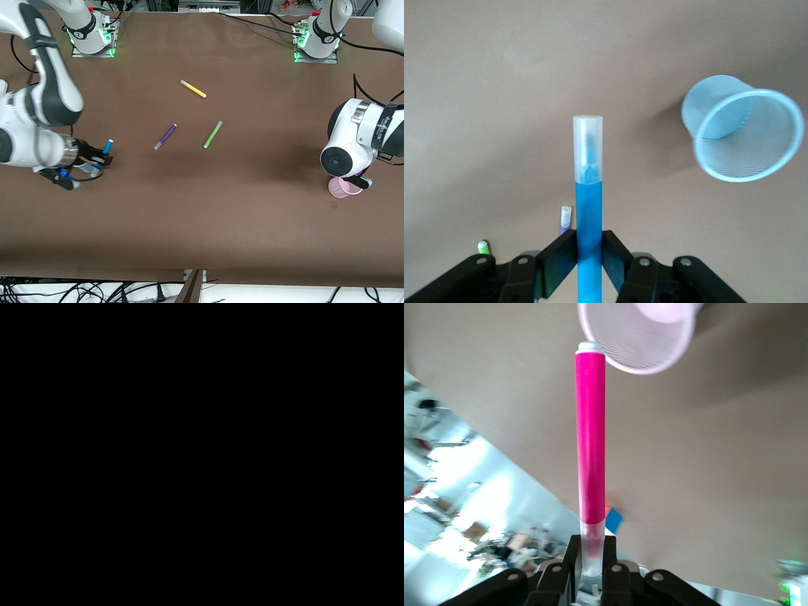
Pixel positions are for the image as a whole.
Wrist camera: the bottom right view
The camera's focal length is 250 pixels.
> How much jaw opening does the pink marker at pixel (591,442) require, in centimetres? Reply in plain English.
1.4cm
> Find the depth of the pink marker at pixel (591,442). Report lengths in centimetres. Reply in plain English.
Approximately 11.6cm.
